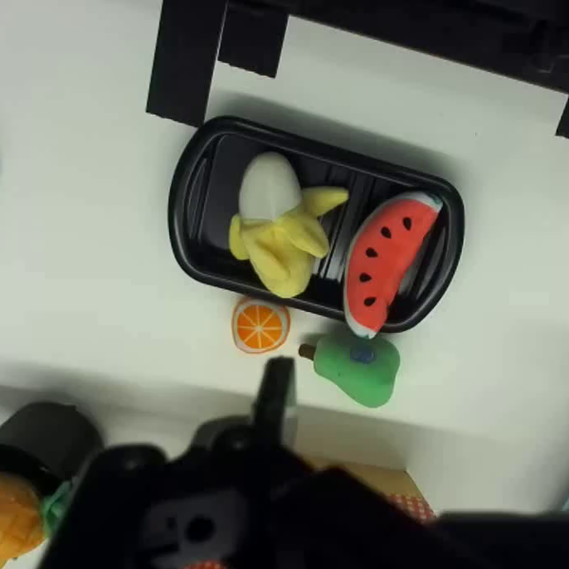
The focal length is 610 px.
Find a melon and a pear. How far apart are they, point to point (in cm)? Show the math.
Melon: at (387, 258), depth: about 52.1 cm
Pear: at (366, 377), depth: about 55.8 cm
Difference across the image: about 10.8 cm
Depth difference = 55.8 - 52.1 = 3.7 cm
Distance = sqrt(difference across the image^2 + depth difference^2) = sqrt(10.8^2 + 3.7^2) = 11.4 cm
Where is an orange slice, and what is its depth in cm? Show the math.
Location: (260, 325)
Edge pixels: (230, 320), (288, 336)
Size in pixels = sqrt((288 - 230)^2 + (336 - 320)^2) = 60 px
True size: about 5.6 cm
Depth = focal length * true size / size in pixels = 610 * 5.6 / 60 = 56.9 cm
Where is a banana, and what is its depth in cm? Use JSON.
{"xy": [283, 240], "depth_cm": 51.2}
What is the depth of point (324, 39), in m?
0.49
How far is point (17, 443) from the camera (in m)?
0.57
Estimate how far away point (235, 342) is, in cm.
57.4
